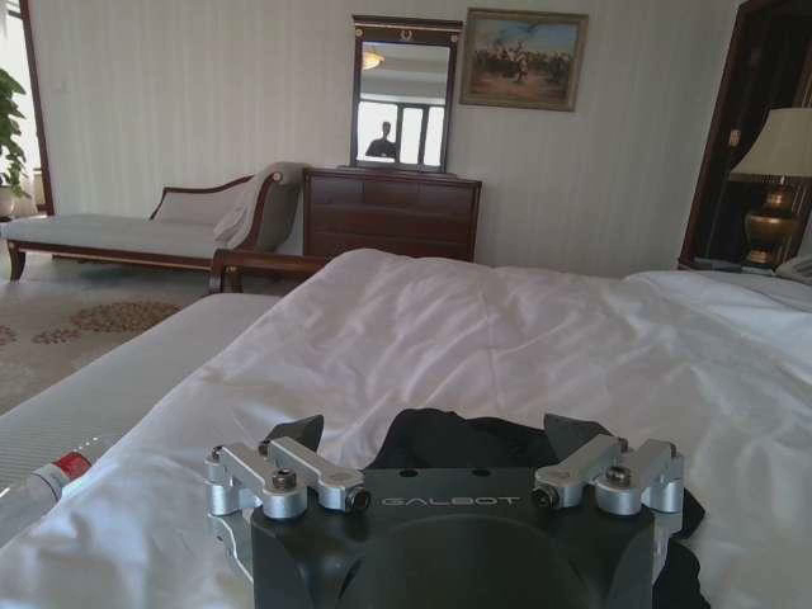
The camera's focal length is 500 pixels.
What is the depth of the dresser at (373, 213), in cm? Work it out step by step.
True size ~ 111.2 cm
Edge pixels: (304, 211), (476, 216)
Apparent size = sqrt((476 - 304)**2 + (216 - 211)**2) = 172 px
Depth = focal length * true size / apparent size = 500 * 111.2 / 172 = 323.3 cm
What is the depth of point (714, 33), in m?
3.217
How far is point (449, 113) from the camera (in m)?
3.430
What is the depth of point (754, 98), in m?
3.094
